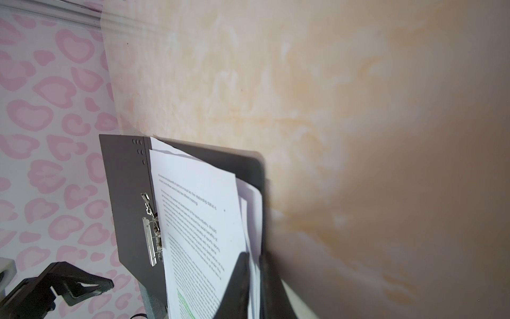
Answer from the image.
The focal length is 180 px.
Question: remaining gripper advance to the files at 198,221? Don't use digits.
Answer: Five centimetres

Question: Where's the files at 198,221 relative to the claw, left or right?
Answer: Left

